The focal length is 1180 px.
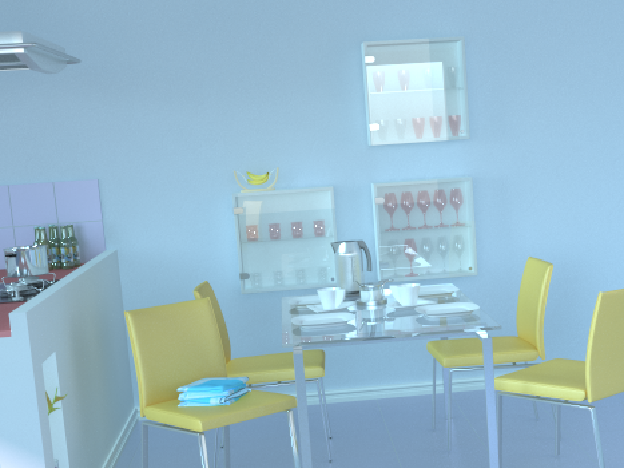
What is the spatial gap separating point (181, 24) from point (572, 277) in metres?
2.14

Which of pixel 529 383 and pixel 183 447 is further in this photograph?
pixel 183 447

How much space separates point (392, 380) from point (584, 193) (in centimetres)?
127

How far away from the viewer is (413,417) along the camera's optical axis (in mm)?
5164

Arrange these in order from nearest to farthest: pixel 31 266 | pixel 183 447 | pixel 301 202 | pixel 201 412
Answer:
pixel 201 412, pixel 31 266, pixel 183 447, pixel 301 202

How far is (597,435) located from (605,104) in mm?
2178

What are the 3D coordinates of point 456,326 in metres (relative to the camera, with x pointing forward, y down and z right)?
(3.95, 0.31, 0.48)

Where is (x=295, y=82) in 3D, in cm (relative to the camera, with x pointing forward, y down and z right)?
(548, -68, -7)

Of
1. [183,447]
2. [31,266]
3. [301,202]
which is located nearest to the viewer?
[31,266]

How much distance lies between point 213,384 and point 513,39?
2364mm

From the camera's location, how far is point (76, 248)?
533 centimetres

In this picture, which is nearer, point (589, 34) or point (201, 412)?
point (201, 412)

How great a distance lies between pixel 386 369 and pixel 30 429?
2337 mm

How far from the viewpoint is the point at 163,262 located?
5531mm

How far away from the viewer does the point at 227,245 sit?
5.53 metres

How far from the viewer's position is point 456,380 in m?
5.60

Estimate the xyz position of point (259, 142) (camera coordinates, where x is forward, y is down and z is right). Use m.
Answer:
(5.50, -0.41, -0.23)

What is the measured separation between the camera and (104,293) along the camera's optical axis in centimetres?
505

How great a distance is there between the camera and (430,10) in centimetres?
547

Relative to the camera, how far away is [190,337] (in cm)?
428

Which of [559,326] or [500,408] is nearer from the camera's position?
[500,408]

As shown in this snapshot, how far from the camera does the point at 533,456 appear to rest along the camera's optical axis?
173 inches

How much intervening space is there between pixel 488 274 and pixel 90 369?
200 cm
